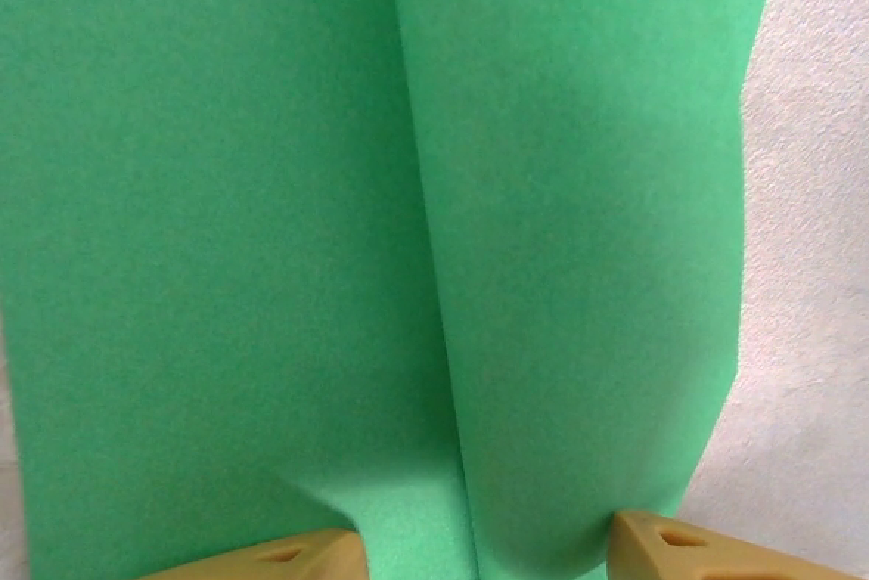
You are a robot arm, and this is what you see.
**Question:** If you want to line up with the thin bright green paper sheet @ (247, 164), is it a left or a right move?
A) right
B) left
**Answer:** B)

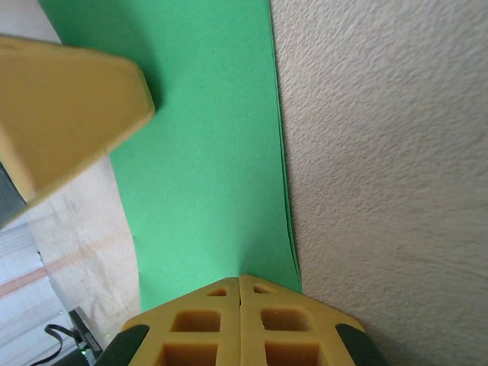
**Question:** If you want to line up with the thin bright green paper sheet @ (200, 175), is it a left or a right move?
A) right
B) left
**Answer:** B)

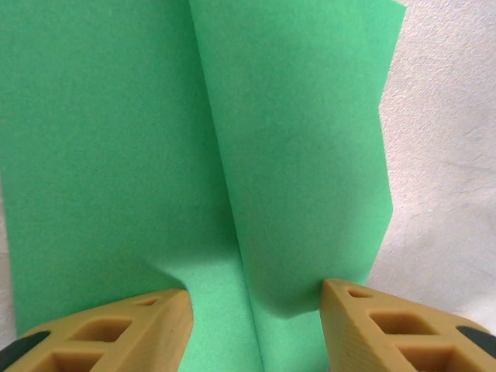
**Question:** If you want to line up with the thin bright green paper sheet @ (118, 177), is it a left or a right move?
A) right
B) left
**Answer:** B)

